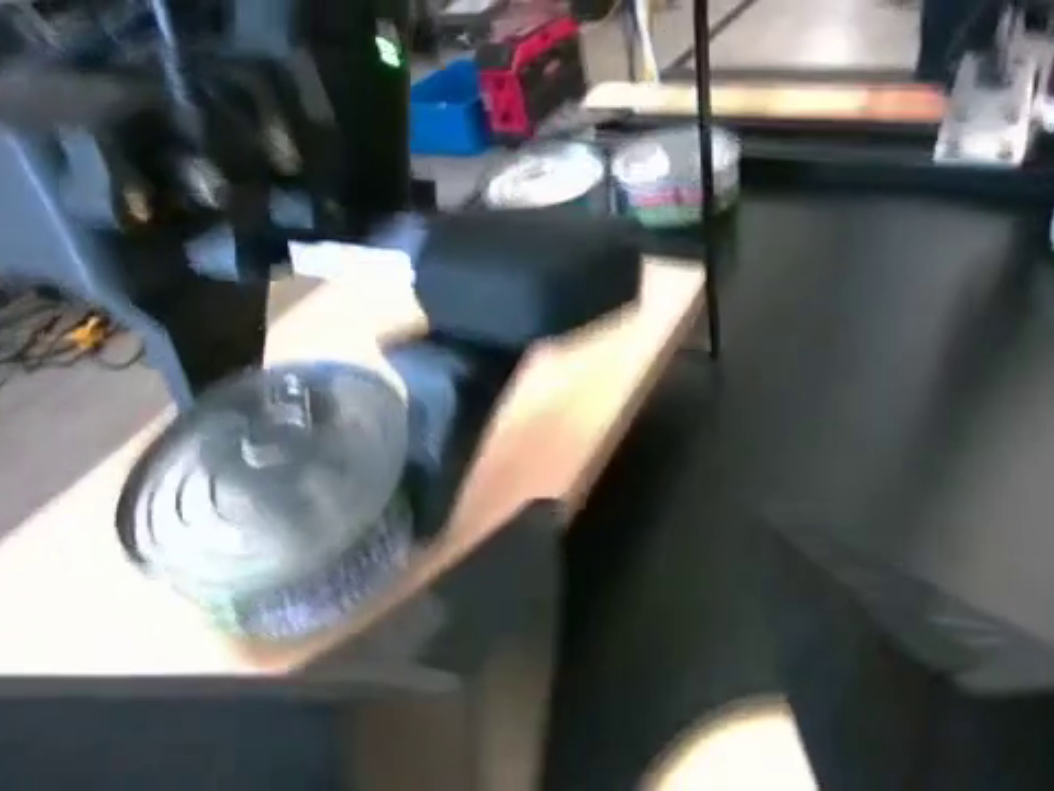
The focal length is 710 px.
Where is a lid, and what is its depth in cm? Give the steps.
Location: (262, 484)
Endpoints: (139, 563), (396, 391)
Span in pixels = √((396 - 139)² + (563 - 391)²) = 309 px
Physical span ≈ 8.0 cm
Depth = focal length × physical span / span in pixels = 710 × 8.0 / 309 = 18.4 cm
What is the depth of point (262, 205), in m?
0.171
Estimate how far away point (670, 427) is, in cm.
33.4
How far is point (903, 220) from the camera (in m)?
0.434
